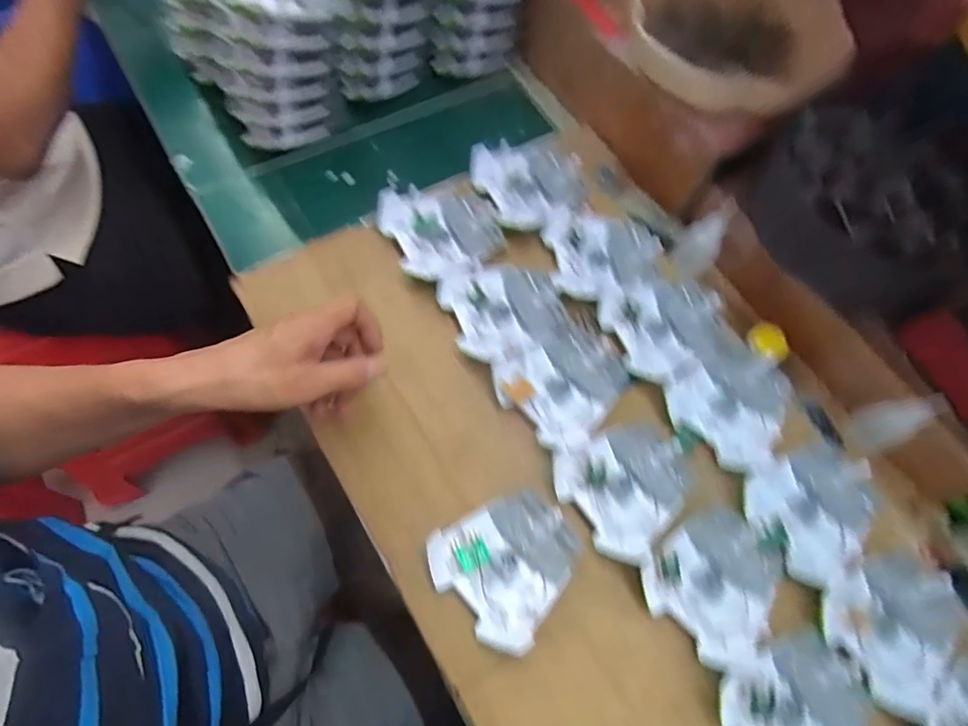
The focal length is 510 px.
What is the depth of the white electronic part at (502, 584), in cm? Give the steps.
Opposite edges: (433, 532), (531, 648)
Actual size ≈ 11.7 cm
Apparent size = sqrt((531 - 433)^2 + (648 - 532)^2) = 152 px
Distance = focal length * actual size / apparent size = 510 * 11.7 / 152 = 39.3 cm
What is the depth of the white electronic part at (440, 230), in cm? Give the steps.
Opposite edges: (378, 229), (502, 229)
Actual size ≈ 12.1 cm
Apparent size = 502 - 378 = 124 px
Distance = focal length * actual size / apparent size = 510 * 12.1 / 124 = 49.8 cm
